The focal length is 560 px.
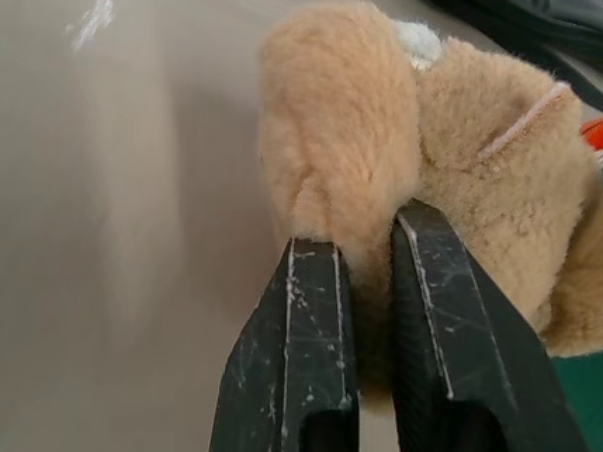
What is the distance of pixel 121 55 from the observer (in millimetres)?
144

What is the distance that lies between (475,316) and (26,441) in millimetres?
74

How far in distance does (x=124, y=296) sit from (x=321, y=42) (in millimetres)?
63

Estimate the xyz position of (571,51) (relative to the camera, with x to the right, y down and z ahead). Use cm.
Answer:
(20.0, -13.0, 39.8)

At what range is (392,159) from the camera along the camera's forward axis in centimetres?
8.6

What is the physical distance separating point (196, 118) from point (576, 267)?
0.328ft

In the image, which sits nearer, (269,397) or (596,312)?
(269,397)

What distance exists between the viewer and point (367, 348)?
0.271ft

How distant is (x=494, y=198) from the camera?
97mm

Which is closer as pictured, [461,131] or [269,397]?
[269,397]

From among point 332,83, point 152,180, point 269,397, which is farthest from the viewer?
point 152,180

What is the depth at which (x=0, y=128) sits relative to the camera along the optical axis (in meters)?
0.113

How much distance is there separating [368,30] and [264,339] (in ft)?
0.175

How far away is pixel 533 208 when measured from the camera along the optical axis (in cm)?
9.9

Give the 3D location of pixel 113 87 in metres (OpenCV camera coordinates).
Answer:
(-0.047, -0.035, 0.137)

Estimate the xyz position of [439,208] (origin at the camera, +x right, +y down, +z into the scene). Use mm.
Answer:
(24, -3, 96)

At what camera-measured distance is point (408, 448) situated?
70 mm

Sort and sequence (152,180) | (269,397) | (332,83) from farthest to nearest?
1. (152,180)
2. (332,83)
3. (269,397)

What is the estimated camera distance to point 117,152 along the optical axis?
12.8 centimetres

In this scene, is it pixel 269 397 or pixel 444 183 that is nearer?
pixel 269 397

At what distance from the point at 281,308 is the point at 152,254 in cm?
6.0

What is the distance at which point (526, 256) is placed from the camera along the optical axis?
0.320 ft
